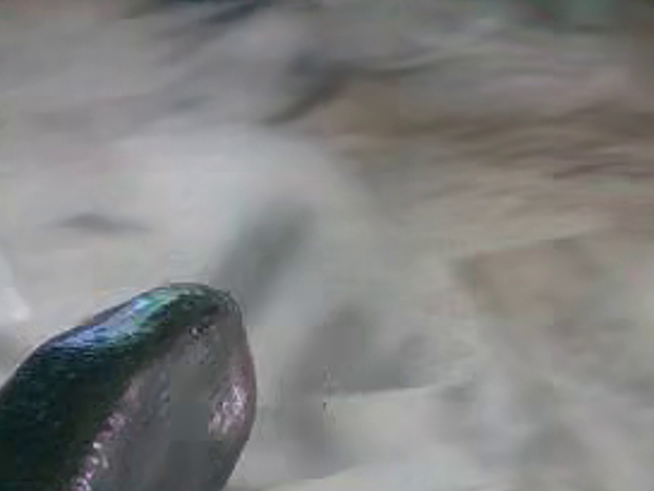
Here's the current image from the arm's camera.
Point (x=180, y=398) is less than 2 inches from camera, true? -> No.
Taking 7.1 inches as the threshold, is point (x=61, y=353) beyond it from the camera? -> No.
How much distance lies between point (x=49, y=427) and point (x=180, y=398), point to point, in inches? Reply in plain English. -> Estimated: 0.6 inches.
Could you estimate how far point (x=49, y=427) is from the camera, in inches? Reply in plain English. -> Depth: 2.8 inches.
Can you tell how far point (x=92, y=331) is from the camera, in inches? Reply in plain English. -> That's 3.4 inches.
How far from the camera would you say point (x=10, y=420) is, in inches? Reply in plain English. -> About 2.9 inches from the camera.
